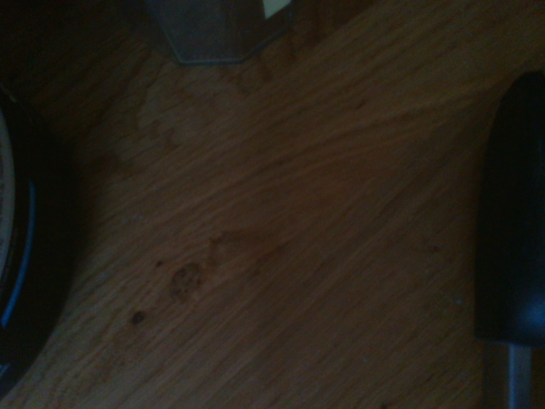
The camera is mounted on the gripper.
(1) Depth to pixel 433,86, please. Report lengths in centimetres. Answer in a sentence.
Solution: From the lens, pixel 433,86 is about 16.6 centimetres away.
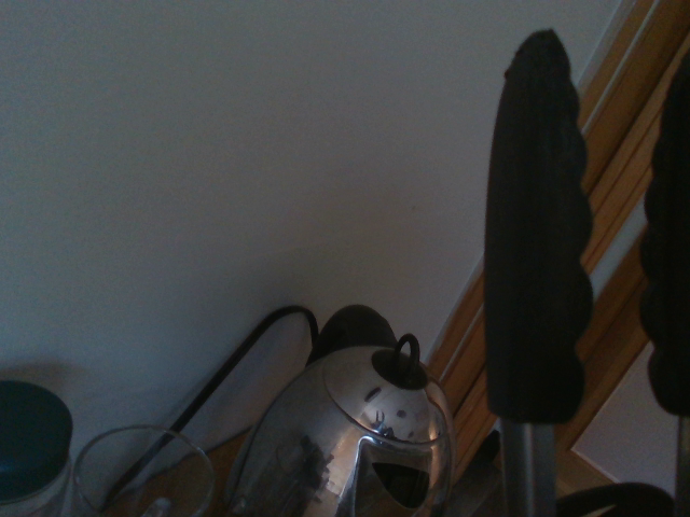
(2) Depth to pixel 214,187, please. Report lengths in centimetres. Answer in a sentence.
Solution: From the lens, pixel 214,187 is about 40.1 centimetres away.
